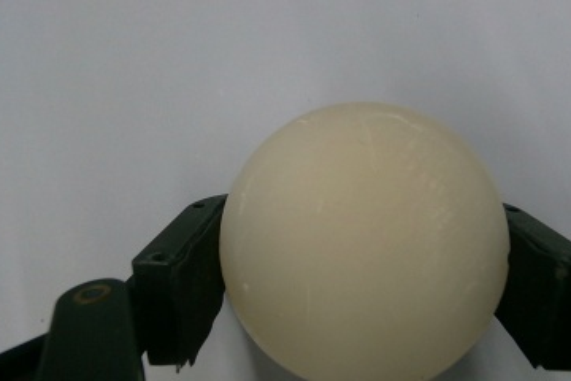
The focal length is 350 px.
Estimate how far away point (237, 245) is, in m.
0.071
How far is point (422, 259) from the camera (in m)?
0.067
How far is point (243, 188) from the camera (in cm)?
7.4
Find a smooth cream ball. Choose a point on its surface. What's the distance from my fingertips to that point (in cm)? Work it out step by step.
Where the fingertips would meet: pixel (342, 210), depth ≈ 11.2 cm
Smooth cream ball: pixel (365, 238), depth ≈ 6.8 cm
Ahead = object depth - fingertip depth = 6.8 - 11.2 = -4.4 cm
Right of the fingertips ≈ 0.1 cm
Down from the fingertips ≈ 0.3 cm
Total distance = √(ahead² + right² + down²) = √((-4.4)² + 0.1² + 0.3²) = 4.4 cm
